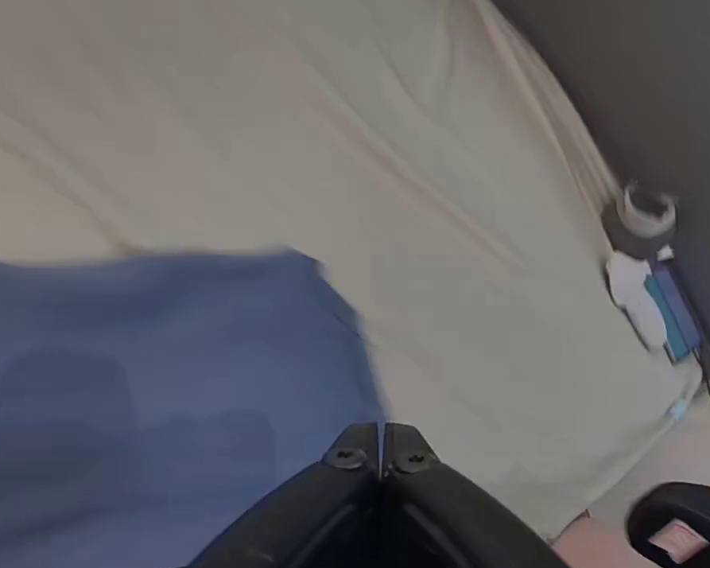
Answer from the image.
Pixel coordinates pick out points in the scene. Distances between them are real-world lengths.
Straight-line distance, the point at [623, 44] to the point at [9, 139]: 36 inches.
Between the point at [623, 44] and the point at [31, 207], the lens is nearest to the point at [31, 207].
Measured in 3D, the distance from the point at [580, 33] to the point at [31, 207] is 36 inches.
